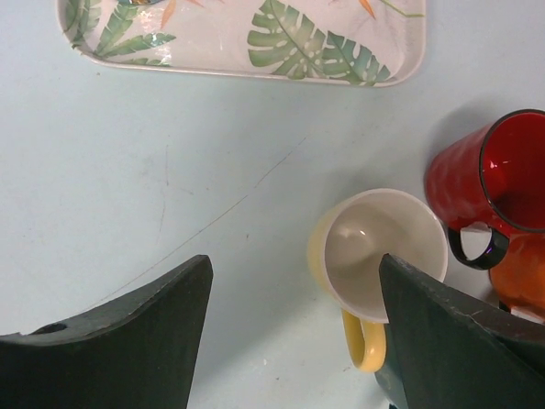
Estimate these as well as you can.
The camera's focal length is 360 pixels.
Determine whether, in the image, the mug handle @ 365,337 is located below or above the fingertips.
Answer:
Below
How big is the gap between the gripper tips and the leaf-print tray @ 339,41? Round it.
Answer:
10 inches
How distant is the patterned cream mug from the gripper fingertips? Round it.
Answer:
6 inches
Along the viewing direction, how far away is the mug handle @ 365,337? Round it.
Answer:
9 inches
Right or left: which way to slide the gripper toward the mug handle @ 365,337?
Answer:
Right
